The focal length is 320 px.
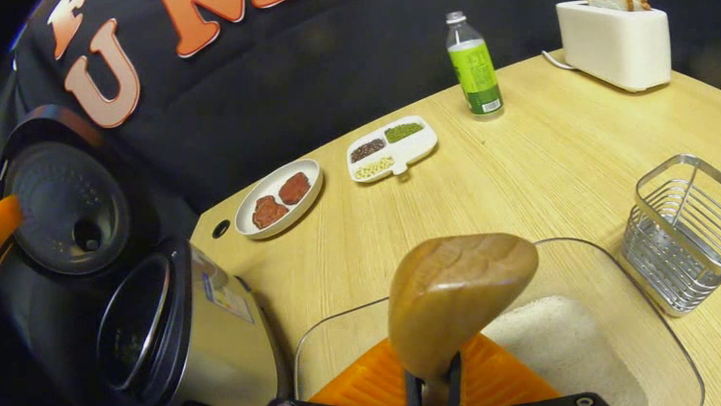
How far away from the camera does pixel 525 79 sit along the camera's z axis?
20.71 inches

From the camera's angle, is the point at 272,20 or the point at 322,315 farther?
the point at 272,20

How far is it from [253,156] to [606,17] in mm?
816

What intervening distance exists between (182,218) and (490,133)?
0.871 metres

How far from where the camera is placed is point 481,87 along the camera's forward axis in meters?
0.424

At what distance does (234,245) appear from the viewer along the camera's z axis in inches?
23.15

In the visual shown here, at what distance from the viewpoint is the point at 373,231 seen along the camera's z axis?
1.350 feet

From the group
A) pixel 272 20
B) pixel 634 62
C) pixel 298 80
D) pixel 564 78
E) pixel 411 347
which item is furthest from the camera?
pixel 298 80

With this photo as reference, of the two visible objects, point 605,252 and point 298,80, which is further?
point 298,80

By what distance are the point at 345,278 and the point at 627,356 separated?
31.5 cm

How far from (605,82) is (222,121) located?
833 mm

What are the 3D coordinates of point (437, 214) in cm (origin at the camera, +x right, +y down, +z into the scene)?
(9.4, 1.6, 37.2)

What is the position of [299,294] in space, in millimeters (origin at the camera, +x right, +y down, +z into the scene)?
(-85, 137, 392)

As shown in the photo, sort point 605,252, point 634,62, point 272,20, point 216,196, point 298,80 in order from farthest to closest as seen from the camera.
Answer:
point 216,196, point 298,80, point 272,20, point 634,62, point 605,252

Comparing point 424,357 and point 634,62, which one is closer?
point 424,357

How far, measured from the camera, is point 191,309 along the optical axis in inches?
8.68

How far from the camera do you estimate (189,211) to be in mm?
855

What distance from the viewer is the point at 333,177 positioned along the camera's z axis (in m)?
0.578

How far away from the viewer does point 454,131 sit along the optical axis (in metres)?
0.495

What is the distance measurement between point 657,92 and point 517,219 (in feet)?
1.273

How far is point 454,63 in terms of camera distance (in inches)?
16.46

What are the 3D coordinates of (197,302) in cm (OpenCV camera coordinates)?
(-15.1, 9.9, 23.8)

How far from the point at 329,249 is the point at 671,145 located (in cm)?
49.2
